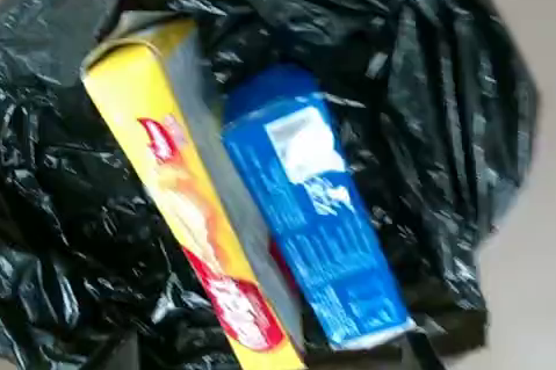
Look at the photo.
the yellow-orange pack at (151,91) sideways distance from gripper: left 5.1 cm
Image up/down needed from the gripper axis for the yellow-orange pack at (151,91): up
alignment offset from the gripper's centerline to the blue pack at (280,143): left 0.1 cm / up 6.6 cm
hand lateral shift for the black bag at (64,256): left 15.8 cm
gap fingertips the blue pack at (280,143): 10.1 cm
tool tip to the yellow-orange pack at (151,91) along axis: 3.5 cm
